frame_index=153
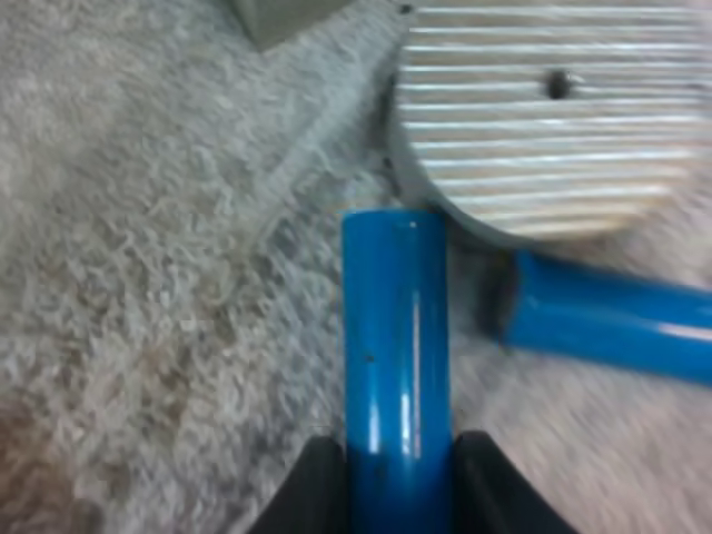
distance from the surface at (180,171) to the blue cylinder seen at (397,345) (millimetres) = 62
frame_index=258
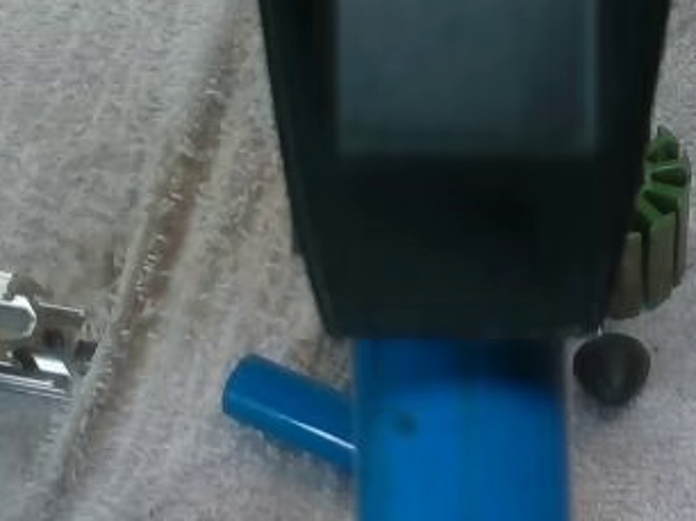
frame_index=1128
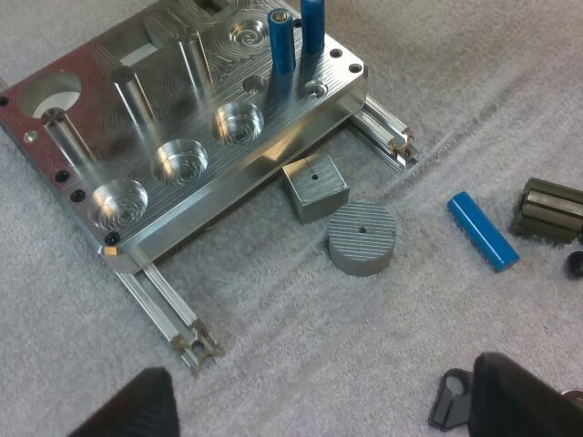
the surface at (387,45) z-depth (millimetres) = 521
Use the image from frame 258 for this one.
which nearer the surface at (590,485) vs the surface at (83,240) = surface at (590,485)
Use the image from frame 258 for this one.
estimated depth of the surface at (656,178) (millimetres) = 350
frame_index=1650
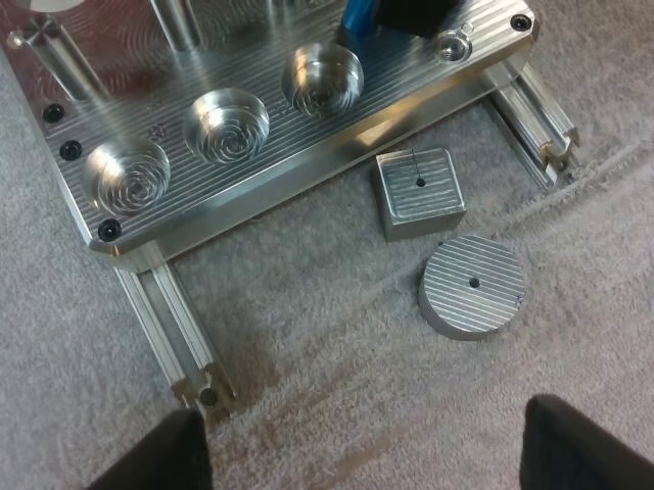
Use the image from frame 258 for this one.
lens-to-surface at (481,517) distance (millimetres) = 91
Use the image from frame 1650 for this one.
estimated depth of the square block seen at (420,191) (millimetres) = 317
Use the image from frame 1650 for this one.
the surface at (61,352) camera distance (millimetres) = 324
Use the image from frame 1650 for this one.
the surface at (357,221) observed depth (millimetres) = 343
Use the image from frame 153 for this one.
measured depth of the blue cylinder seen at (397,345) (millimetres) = 93
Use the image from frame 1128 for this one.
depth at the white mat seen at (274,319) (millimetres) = 399
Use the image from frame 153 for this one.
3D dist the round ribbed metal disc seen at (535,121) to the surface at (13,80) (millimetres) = 96
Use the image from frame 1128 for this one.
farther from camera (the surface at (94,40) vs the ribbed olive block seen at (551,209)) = surface at (94,40)
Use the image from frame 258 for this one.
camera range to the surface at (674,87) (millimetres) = 410
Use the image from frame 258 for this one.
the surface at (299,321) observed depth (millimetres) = 389
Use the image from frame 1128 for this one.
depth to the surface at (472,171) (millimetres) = 451
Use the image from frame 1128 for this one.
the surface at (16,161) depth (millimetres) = 477
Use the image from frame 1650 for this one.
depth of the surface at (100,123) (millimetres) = 298
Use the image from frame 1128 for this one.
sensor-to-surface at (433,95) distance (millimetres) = 491
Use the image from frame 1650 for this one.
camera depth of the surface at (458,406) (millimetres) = 314
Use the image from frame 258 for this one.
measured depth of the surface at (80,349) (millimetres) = 390
